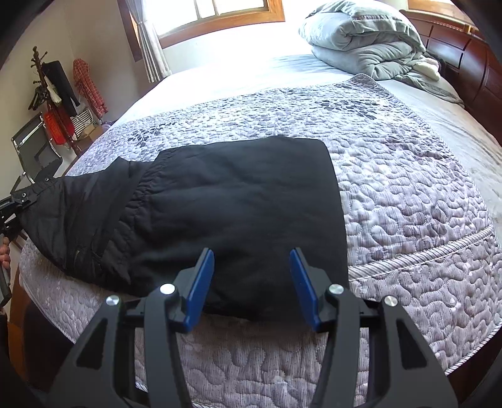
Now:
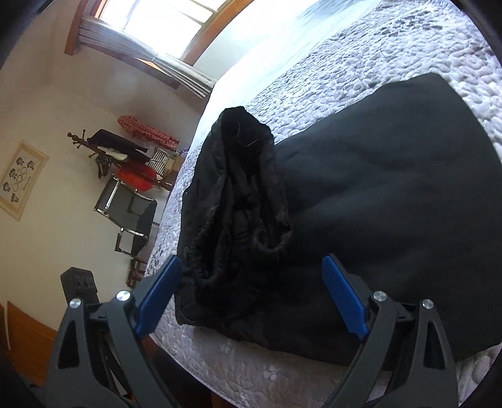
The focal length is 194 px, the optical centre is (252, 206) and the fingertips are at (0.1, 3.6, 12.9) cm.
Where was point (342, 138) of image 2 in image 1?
[227, 156]
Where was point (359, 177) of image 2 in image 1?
[224, 180]
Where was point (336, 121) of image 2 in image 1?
[230, 145]
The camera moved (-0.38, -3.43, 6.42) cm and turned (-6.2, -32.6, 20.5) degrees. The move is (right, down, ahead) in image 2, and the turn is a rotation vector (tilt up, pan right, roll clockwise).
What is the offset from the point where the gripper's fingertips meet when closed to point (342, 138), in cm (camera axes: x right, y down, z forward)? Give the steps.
In image 1: (227, 156)
Lens distortion: too large to triangulate
Depth ~ 13.5 cm
Right of the camera ~ 7.1 cm
Down from the camera ~ -5.4 cm
From the fingertips = (right, down, depth) - fingertips = (7.1, -5.4, 13.5) - (0.1, 3.6, 12.9) = (7.0, -9.0, 0.6) cm
Between the fingers? no
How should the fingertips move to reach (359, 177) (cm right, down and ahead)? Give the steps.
In image 1: (224, 180)
Lens distortion: too large to triangulate
Depth ~ 11.4 cm
Right of the camera ~ 7.2 cm
Down from the camera ~ -1.9 cm
From the fingertips = (right, down, depth) - fingertips = (7.2, -1.9, 11.4) - (0.1, 3.6, 12.9) = (7.1, -5.5, -1.5) cm
Between the fingers? no
